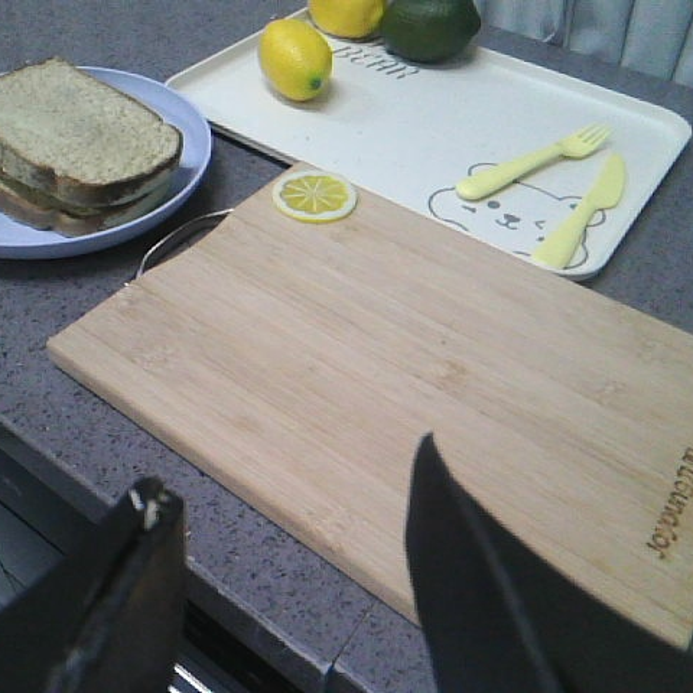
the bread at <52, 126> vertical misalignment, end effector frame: 3.2 centimeters up.
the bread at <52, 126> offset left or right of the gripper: 15.1 centimeters left.
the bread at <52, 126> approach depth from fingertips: 37.9 centimeters.
